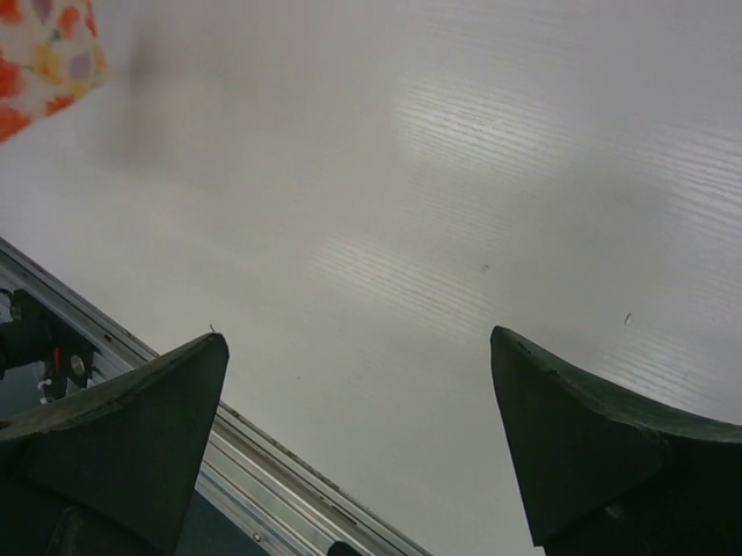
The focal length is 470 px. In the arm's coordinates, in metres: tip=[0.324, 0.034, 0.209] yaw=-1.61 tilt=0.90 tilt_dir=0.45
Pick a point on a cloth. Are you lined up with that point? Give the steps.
Cloth: at (31, 46)
Where the gripper would land if lowered vertically: (516, 282)
Offset right in the image ≈ -0.316 m
Offset up in the image ≈ 0.171 m
Image right, in the arm's axes = (cos(yaw), sin(yaw)) = (cos(-1.61), sin(-1.61)) = (-0.039, -0.999)
Image up, in the arm's axes = (-sin(yaw), cos(yaw)) = (0.999, -0.039)
Move = offset right · image right + offset up · image up = -0.316 · (-0.039, -0.999) + 0.171 · (0.999, -0.039) = (0.183, 0.309) m
Target = tip + move = (0.324, 0.034) + (0.183, 0.309) = (0.507, 0.343) m
Distance to move = √(0.183² + 0.309²) = 0.359 m
Lined up (within 0.02 m)? 0.359 ≥ 0.02, so no
